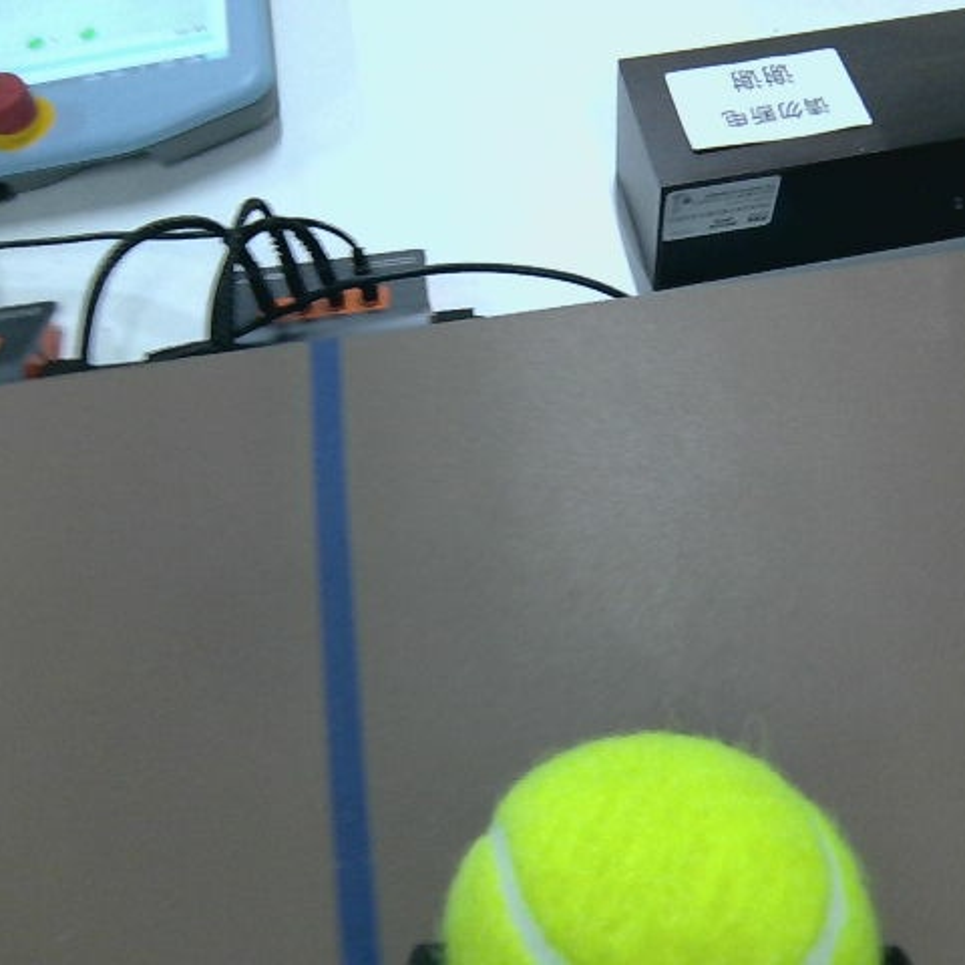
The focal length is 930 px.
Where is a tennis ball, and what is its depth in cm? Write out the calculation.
Pixel: (690, 879)
Edges: (471, 848), (849, 848)
Span in the image = 849 - 471 = 378 px
True span ≈ 4.4 cm
Depth = focal length · true span / span in the image = 930 · 4.4 / 378 = 10.8 cm
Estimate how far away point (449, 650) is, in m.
0.221
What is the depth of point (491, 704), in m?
0.215
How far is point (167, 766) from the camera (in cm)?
20.9
